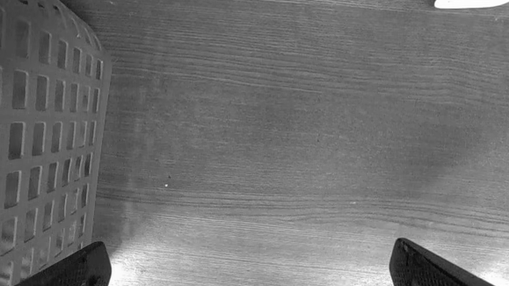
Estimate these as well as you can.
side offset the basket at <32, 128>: 175 mm to the left.
